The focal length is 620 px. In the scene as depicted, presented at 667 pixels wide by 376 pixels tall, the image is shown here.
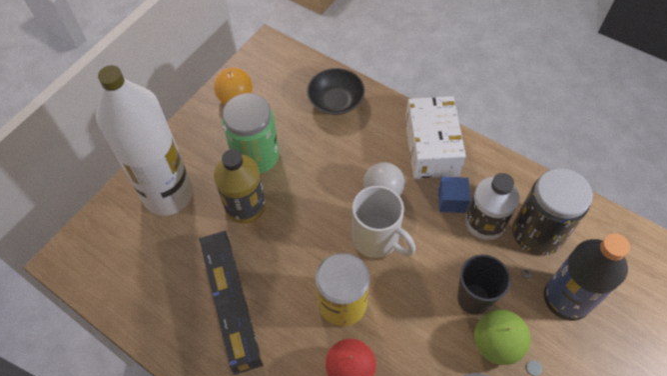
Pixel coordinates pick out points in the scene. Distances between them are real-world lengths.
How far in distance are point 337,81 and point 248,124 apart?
0.257m

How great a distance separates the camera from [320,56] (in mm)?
1188

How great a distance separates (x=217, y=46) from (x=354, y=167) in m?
0.478

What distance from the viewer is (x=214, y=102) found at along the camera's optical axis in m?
1.136

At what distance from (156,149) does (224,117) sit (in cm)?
13.4

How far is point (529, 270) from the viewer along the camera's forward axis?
96.2cm

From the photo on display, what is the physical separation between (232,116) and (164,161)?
0.429 ft

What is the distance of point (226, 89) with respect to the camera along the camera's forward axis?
1.080 metres

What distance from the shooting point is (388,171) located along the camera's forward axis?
0.982 meters

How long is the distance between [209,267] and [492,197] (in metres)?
0.433

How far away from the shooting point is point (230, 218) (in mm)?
1015

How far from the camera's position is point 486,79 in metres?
2.296

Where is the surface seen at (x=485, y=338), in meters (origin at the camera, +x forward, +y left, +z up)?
(0.861, -0.207, -0.205)

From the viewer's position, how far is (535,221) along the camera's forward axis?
90.7cm

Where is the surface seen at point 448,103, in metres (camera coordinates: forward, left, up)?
(1.051, -0.193, 0.142)

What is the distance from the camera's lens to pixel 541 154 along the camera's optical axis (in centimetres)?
213.4

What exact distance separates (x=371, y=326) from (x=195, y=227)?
1.076ft

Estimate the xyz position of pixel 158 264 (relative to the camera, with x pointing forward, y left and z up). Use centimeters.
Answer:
(97.8, 28.1, -12.2)
